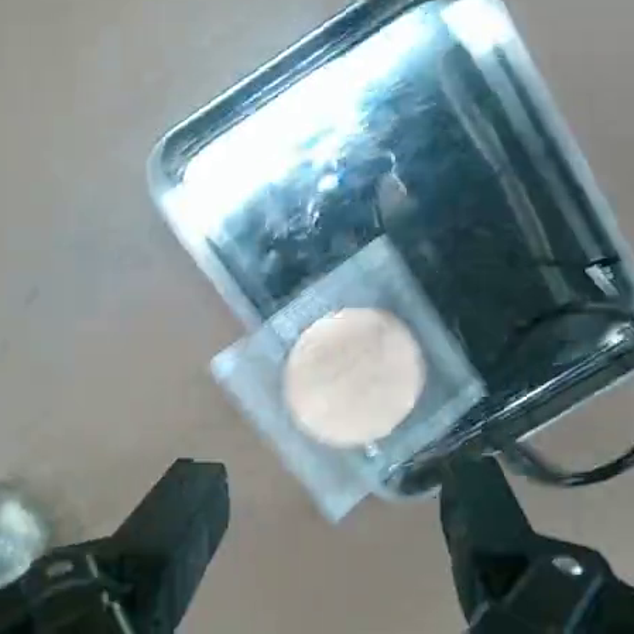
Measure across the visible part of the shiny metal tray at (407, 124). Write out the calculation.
True size ≈ 26.4 cm
Opposite edges: (292, 48), (543, 424)
Apparent size = √((543 - 292)² + (424 - 48)²) = 452 px
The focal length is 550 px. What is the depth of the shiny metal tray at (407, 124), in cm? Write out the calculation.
Distance from the camera = focal length × true size / apparent size = 550 × 26.4 / 452 = 32.1 cm
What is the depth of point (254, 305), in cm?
32.6
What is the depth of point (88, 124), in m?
0.30
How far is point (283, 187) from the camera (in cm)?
31.7
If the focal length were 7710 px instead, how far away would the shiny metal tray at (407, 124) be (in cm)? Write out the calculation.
Distance from the camera = focal length × true size / apparent size = 7710 × 26.4 / 452 = 450.3 cm
